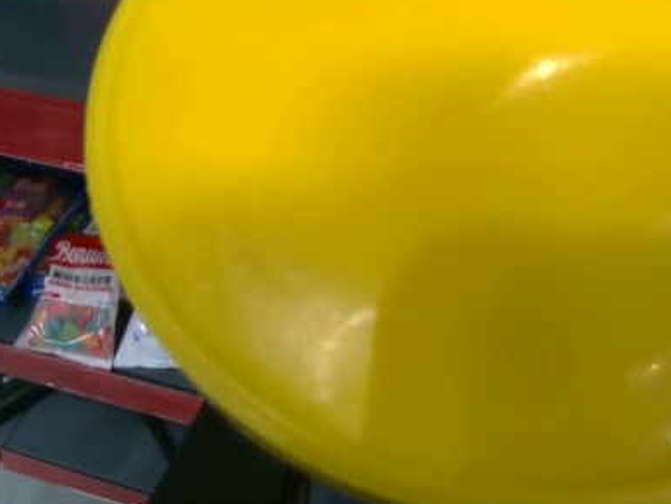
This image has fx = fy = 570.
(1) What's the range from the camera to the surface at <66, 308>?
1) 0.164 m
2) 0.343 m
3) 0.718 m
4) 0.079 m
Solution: 3
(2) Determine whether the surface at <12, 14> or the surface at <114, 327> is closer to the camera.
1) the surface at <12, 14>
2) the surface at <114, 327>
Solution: 1
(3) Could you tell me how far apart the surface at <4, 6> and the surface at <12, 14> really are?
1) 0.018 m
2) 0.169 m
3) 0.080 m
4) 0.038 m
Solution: 1
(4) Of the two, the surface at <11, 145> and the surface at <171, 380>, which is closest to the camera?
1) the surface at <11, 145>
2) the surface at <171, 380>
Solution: 1
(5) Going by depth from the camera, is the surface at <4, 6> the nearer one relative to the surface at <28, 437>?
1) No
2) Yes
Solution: 2
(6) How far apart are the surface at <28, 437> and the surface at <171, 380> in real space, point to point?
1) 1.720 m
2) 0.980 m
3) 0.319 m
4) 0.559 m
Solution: 4
